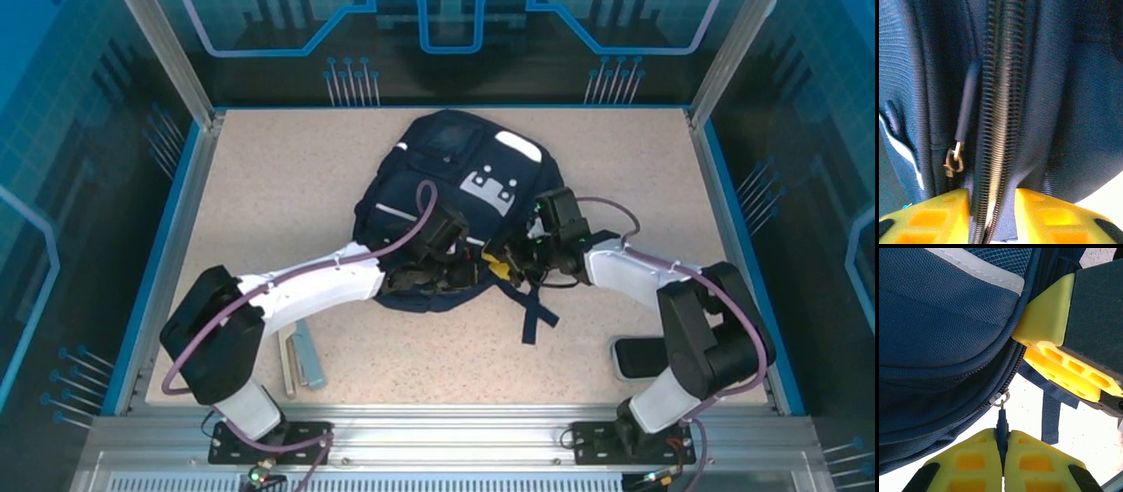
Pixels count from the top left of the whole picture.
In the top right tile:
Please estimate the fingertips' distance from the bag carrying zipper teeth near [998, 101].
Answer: 2 inches
